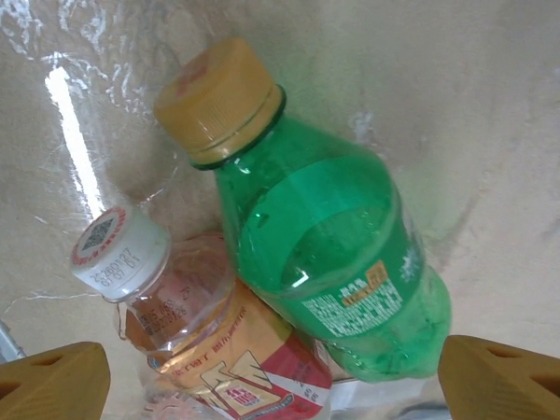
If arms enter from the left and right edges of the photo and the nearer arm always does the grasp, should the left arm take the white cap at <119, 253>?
yes
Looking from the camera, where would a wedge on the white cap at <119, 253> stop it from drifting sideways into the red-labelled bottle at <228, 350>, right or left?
right
